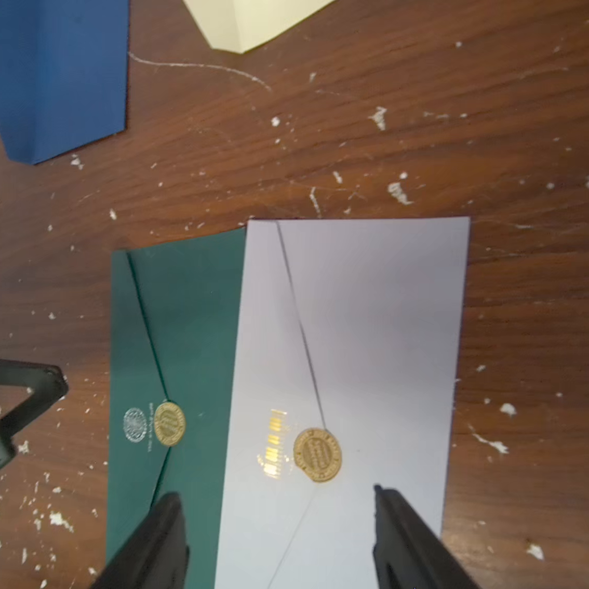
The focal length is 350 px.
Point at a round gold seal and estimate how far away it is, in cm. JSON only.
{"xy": [315, 446], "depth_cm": 18.7}
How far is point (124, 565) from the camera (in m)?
0.070
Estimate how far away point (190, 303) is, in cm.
23.9
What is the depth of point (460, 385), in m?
0.162
